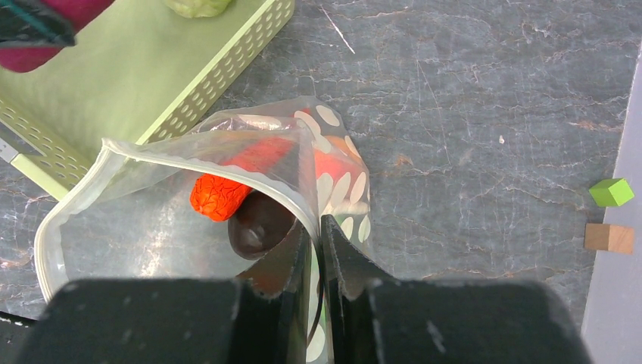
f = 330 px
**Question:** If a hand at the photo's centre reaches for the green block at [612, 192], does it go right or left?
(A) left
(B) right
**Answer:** B

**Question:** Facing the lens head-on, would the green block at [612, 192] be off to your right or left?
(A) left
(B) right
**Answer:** A

